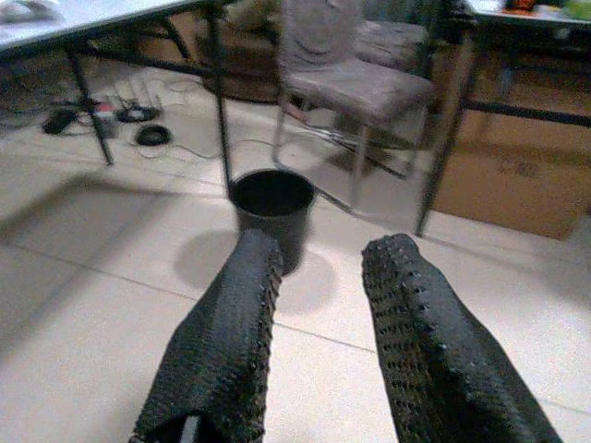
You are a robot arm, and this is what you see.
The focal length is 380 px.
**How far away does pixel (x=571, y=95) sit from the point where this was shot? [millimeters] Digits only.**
991

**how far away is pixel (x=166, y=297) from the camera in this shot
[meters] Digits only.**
1.037

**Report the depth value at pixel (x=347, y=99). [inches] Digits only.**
46.0

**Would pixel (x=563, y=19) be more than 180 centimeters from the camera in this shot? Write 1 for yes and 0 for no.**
0

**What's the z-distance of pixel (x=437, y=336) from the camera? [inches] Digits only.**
2.4

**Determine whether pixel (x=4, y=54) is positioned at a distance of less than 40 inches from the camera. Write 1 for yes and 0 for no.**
1

